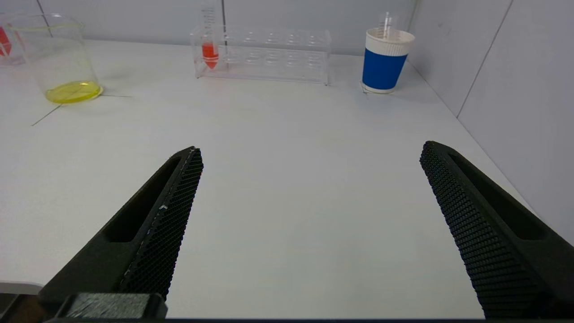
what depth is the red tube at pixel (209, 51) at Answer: 50.0 centimetres from the camera.
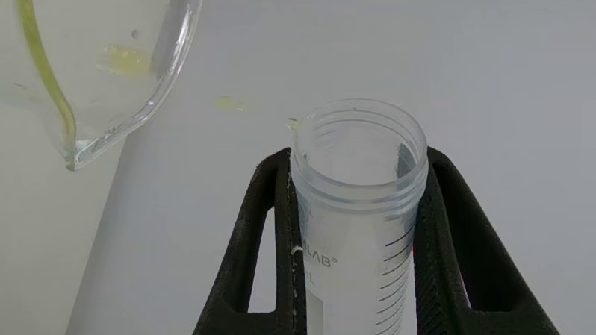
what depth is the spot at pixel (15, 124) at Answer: 23.5 centimetres from the camera.
